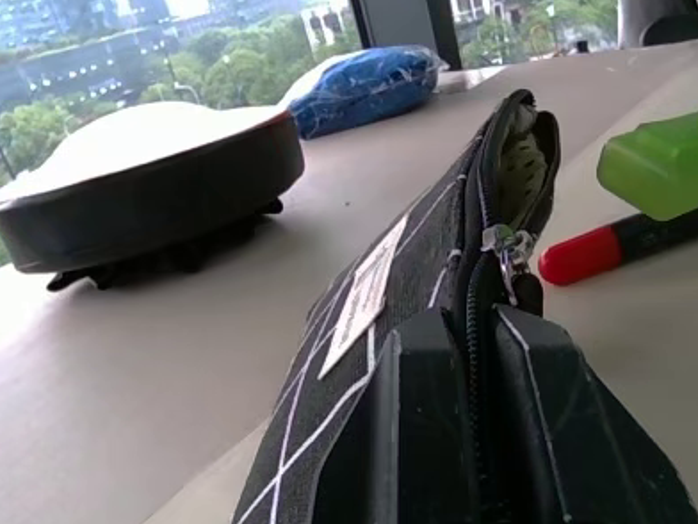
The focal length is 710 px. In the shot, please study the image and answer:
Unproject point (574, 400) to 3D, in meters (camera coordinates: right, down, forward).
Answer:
(0.023, 0.014, 0.070)

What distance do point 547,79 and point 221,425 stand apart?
525mm

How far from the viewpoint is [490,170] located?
0.142 metres

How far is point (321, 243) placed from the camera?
0.420m

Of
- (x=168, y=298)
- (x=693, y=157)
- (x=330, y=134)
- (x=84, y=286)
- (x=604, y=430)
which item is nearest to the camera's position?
(x=604, y=430)

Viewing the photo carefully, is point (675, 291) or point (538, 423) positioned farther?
point (675, 291)

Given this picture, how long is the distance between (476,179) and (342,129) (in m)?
0.567

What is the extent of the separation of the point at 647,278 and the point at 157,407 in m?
0.203

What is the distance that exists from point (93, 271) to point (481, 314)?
381mm

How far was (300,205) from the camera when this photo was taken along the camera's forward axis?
500mm

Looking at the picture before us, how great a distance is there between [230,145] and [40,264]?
125mm

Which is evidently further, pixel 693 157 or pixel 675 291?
pixel 675 291

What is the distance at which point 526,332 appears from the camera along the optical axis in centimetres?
8.3

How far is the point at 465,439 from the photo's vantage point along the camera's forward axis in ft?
0.218

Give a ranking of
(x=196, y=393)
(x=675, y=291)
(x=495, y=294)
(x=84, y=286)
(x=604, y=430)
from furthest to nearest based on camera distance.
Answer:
(x=84, y=286) > (x=196, y=393) > (x=675, y=291) > (x=495, y=294) > (x=604, y=430)

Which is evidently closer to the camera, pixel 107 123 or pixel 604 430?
pixel 604 430

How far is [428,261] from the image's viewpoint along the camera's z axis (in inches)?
5.10

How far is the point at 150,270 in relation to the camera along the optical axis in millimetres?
452

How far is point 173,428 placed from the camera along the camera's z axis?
0.273 meters

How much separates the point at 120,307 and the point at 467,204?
0.320m

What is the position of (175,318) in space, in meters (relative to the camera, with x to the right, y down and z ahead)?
(-0.090, 0.029, 0.377)

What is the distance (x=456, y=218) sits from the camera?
131mm

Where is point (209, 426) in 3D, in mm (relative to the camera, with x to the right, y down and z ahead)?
(-52, 62, 266)
